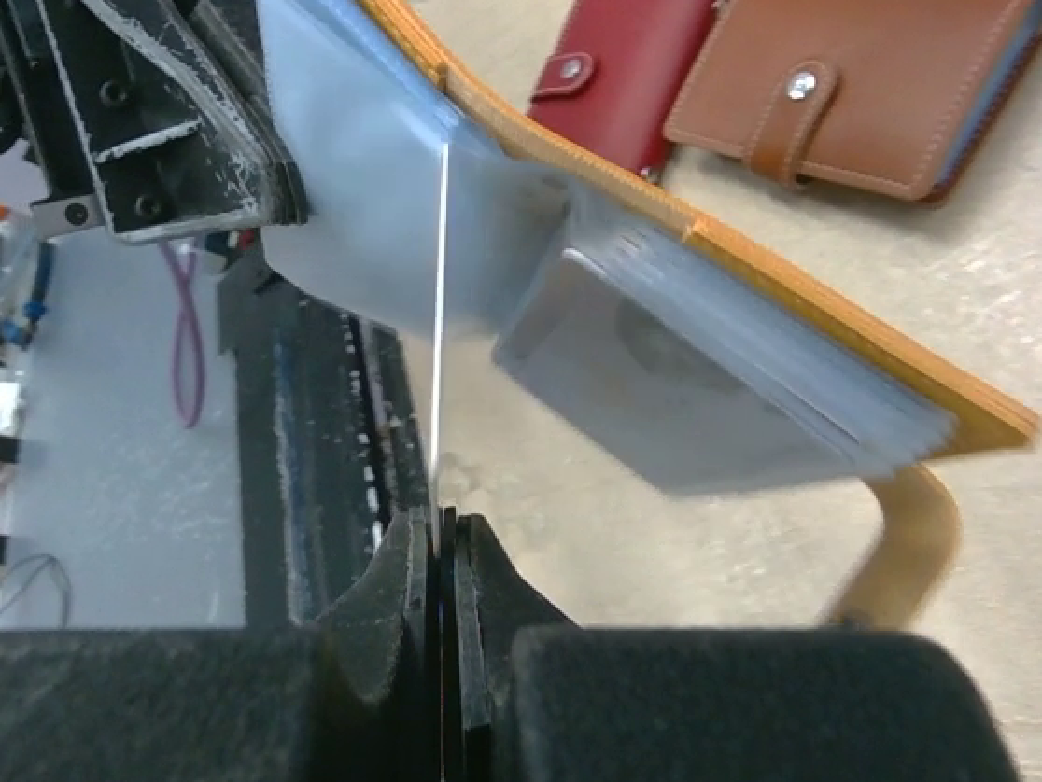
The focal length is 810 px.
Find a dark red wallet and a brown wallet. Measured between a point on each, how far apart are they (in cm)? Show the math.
Dark red wallet: at (647, 2), depth ~ 33.5 cm
Brown wallet: at (861, 62), depth ~ 25.7 cm
Gap in the image plane ~ 7.3 cm
Depth gap = 33.5 - 25.7 = 7.8 cm
Total distance = sqrt(gap in the image plane**2 + depth gap**2) = sqrt(7.3**2 + 7.8**2) = 10.7 cm
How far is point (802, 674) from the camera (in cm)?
3.3
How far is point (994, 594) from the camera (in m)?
0.209
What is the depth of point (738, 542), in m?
0.263
